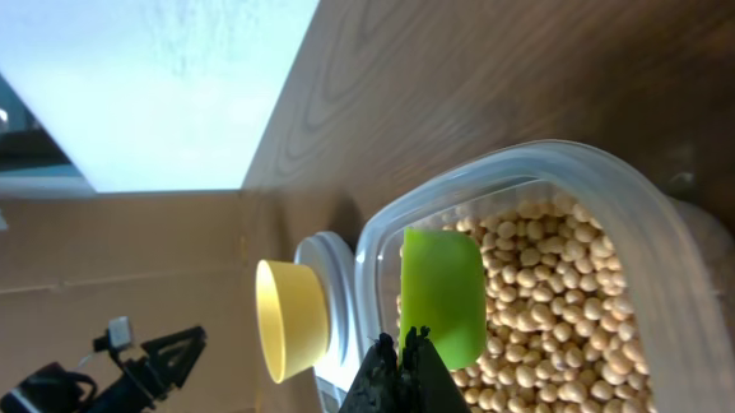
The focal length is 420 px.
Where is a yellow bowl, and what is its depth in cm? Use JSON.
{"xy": [293, 316], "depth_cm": 35.9}
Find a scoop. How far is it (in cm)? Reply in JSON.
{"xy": [442, 267], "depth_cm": 11.4}
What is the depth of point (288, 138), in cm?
63.4
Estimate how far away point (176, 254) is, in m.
1.091
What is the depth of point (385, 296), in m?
0.214
